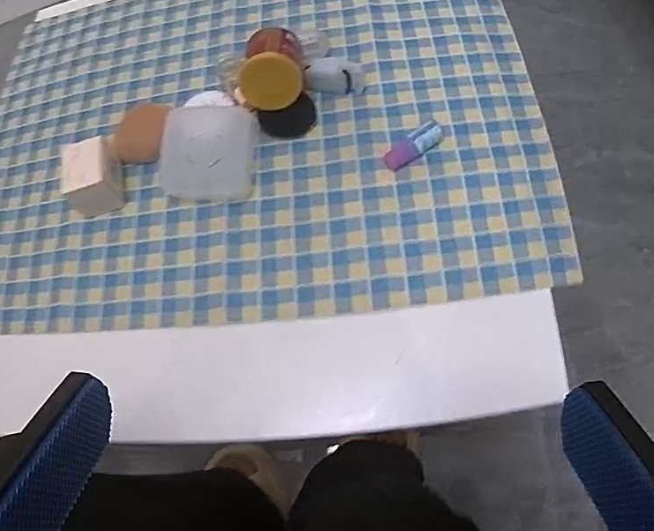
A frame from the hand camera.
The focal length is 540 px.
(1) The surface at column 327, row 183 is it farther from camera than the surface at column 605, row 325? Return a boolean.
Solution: False
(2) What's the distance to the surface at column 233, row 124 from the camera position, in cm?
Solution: 44.9 centimetres.
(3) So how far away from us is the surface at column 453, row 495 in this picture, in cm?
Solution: 78.8 centimetres.
